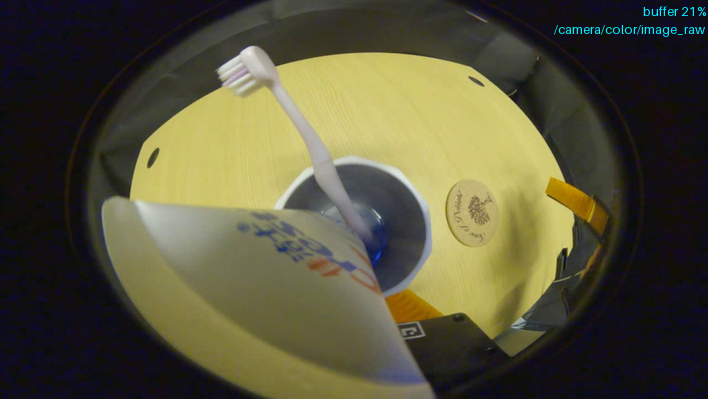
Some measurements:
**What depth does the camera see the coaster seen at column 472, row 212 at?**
7.5 inches.

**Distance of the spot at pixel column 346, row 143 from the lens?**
8.6 inches.

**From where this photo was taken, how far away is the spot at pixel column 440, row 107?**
9.4 inches.

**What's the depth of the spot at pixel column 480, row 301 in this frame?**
6.4 inches.

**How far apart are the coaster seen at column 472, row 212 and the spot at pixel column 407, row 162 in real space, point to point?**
4.5 inches.

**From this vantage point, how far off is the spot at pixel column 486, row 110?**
9.6 inches.

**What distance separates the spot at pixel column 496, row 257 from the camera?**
7.0 inches.

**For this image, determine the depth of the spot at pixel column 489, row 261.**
7.0 inches.

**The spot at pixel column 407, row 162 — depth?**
8.3 inches.

